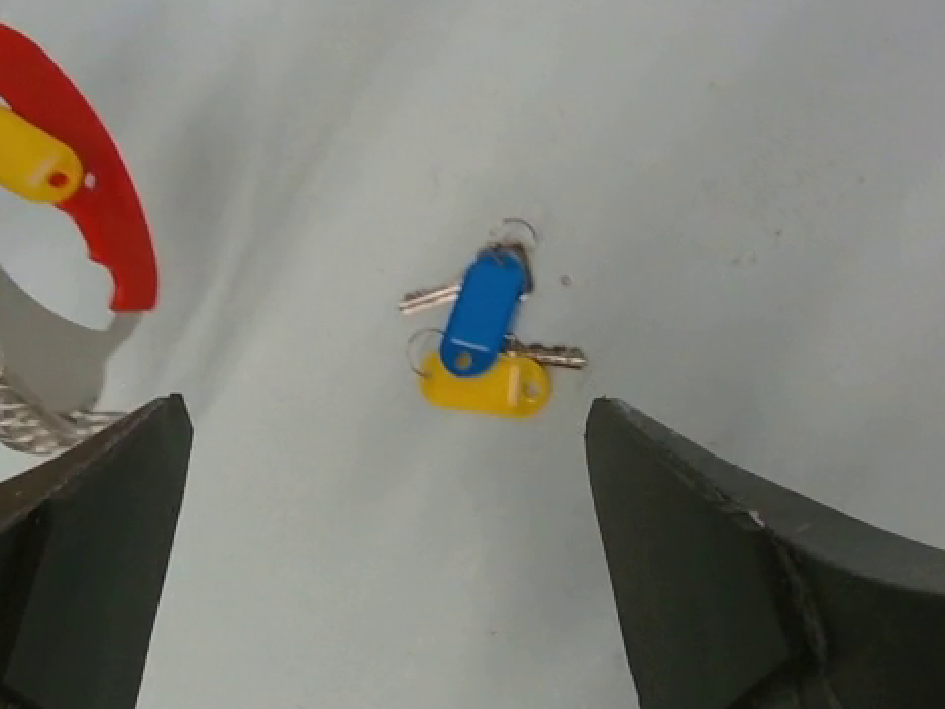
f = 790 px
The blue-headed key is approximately 0.02m in width.
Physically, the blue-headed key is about 0.05m in length.
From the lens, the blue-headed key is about 0.29m away.
